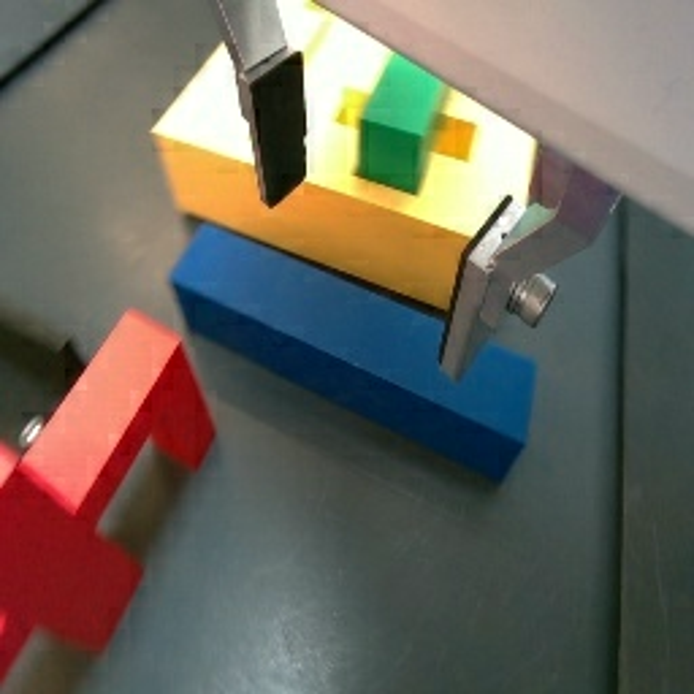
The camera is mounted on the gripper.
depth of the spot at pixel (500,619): 7.7 in
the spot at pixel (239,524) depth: 8.4 in
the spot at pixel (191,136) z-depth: 10.5 in
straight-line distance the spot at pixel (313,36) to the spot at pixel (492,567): 11.8 in
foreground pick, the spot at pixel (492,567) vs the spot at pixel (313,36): the spot at pixel (492,567)
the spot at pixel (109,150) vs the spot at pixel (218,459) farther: the spot at pixel (109,150)
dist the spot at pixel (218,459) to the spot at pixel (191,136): 6.0 in
